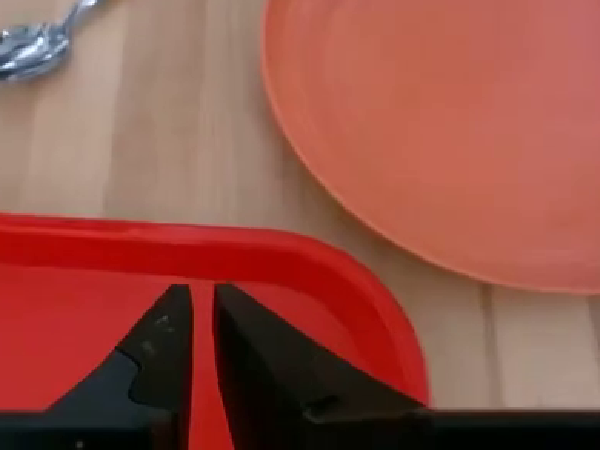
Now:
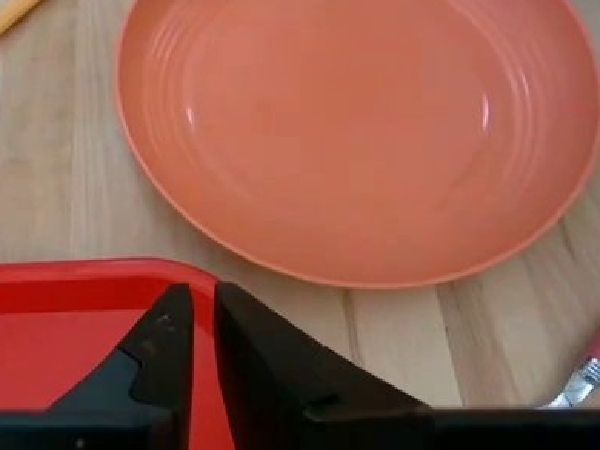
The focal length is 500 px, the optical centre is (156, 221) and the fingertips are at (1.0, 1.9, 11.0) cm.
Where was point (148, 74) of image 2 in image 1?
[288, 41]
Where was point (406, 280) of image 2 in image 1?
[550, 285]
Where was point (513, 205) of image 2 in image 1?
out of view
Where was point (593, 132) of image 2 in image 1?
out of view
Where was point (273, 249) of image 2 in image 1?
[409, 230]
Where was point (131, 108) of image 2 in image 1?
[271, 76]
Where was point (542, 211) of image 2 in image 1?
out of view
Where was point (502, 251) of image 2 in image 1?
out of view
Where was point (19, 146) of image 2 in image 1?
[143, 99]
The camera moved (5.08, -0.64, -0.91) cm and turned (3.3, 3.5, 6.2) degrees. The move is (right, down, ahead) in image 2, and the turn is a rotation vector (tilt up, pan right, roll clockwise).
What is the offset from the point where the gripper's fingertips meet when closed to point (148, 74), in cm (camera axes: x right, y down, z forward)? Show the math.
Same point in image 1: (288, 41)
Lens distortion: small
Without the rotation = (288, 41) rotated by (-3.3, -3.5, -6.2) degrees = (236, 64)
Shift in x = 236 − 148 = 88 px
Pixels from centre = 236 − 156 = 80 px
Depth = (focal length × move right − pixels from centre × move ahead) ÷ shift = (500 × 5.08 − 80 × (-0.91)) ÷ 88 = (2540 − (-72.8)) ÷ 88 = 2612.8 ÷ 88 = 29.7 cm
Right of the camera = (x − centre x) × depth ÷ focal length = (148 − 156) × 29.7 ÷ 500 = -0.5 cm
Down from the camera = (y − centre y) × depth ÷ focal length = (74 − 221) × 29.7 ÷ 500 = -8.7 cm
Offset = (right, down, depth) − fingertips = (-0.5, -8.7, 29.7) − (1.0, 1.9, 11.0) = (-1.5, -10.6, 18.7) cm
Between the fingers? no
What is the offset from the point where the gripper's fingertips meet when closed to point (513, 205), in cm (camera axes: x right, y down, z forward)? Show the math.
Same point in image 1: out of view, so can't triangulate
Depth ≈ 25.0 cm
Right of the camera ≈ 18.1 cm
Down from the camera ≈ -0.8 cm
Offset = (right, down, depth) − fingertips = (18.1, -0.8, 25.0) − (1.0, 1.9, 11.0) = (17.1, -2.7, 14.0) cm
Between the fingers? no
